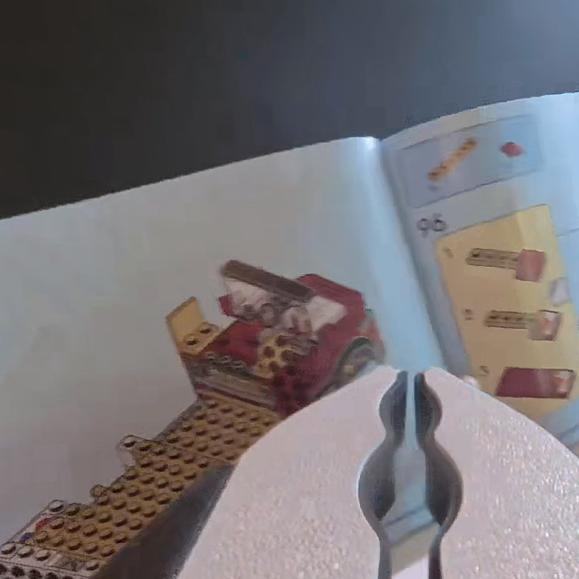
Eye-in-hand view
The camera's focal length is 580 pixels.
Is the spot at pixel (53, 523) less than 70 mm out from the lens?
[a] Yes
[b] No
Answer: b
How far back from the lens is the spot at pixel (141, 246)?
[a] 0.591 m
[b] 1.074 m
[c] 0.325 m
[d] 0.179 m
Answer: d
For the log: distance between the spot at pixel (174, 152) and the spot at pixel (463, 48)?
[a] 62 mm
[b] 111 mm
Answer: b
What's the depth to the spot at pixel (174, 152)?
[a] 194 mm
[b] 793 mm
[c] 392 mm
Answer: a
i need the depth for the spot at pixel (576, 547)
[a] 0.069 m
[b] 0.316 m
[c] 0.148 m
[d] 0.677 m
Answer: a
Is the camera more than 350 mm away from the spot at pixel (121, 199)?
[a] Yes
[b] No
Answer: b
